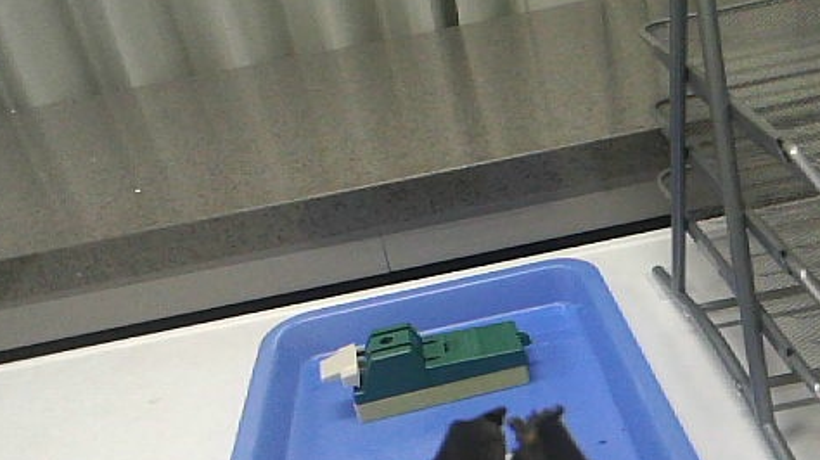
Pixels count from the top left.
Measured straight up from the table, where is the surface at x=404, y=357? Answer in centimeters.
4.4 centimetres
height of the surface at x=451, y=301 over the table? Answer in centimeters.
1.9 centimetres
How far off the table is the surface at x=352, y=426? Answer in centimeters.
0.0 centimetres
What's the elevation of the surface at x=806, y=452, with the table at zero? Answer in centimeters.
0.0 centimetres
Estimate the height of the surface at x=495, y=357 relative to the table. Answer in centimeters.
2.8 centimetres
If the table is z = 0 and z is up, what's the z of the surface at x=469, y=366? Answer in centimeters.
2.6 centimetres
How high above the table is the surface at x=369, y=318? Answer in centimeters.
2.1 centimetres
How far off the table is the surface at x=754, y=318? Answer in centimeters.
7.6 centimetres
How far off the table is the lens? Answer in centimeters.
33.7 centimetres
